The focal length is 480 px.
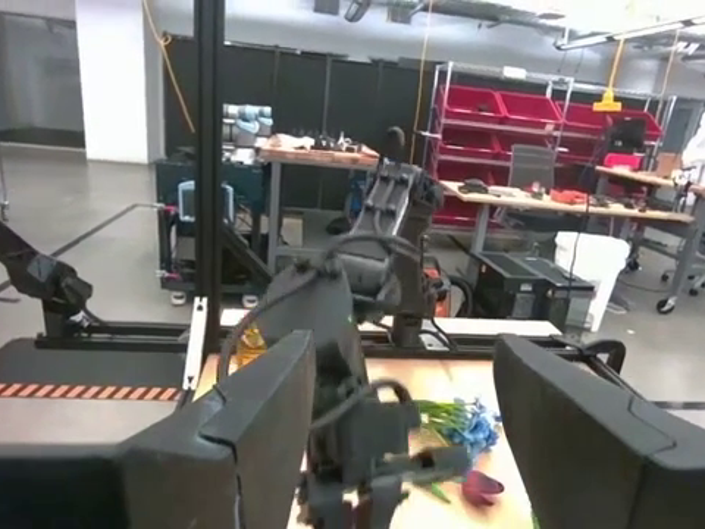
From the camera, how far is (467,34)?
4924 mm

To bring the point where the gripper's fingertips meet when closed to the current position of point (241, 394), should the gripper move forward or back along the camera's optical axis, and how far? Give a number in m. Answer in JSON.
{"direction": "back", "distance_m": 0.037}

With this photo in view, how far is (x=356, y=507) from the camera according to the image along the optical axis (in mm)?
329

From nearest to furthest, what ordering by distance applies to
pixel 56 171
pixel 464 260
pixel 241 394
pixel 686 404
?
pixel 241 394
pixel 686 404
pixel 464 260
pixel 56 171

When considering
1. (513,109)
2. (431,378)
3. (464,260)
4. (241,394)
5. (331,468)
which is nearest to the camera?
(241,394)

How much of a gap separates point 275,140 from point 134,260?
138.0cm

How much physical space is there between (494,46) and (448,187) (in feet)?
7.61

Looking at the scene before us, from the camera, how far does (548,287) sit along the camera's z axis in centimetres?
245.9

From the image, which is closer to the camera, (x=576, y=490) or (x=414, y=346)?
(x=576, y=490)

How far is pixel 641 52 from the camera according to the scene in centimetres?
490.1

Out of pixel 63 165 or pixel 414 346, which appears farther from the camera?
pixel 63 165

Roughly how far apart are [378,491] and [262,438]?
288 mm

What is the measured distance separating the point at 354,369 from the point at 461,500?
0.36 metres

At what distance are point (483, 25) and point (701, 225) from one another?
2935 mm

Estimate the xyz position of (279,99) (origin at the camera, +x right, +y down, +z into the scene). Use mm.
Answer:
(-669, -1526, 4409)

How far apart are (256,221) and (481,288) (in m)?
1.41

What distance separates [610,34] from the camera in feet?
15.85

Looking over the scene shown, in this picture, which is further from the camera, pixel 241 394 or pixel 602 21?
pixel 602 21

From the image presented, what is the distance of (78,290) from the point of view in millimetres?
809

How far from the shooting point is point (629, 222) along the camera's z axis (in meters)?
3.65

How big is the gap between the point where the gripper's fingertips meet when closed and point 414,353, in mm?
802

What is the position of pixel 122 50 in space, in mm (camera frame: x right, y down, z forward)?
(-2451, -2281, 5102)

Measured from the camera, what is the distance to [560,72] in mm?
4989

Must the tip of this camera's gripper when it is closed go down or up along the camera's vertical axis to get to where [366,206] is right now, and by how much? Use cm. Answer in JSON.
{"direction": "up", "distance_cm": 8.2}

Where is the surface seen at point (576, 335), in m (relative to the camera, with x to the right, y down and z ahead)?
(1.292, 0.411, 2.696)

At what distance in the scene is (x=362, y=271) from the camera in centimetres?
41.1

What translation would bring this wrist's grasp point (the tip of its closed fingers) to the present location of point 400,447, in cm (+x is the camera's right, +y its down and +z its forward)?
(2.0, 10.6, 21.3)
